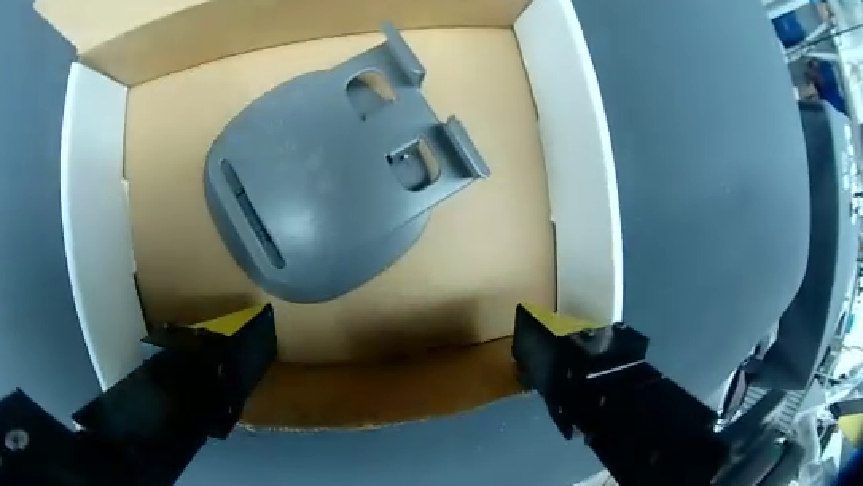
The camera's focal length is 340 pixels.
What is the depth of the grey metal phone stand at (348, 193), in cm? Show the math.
Real span ≈ 8.0 cm
Opposite edges: (278, 86), (393, 261)
Apparent span = √((393 - 278)² + (261 - 86)²) = 209 px
Depth = focal length × real span / apparent span = 340 × 8.0 / 209 = 13.0 cm
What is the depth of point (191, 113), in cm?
13.1
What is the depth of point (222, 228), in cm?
12.5
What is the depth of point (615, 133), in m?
0.14
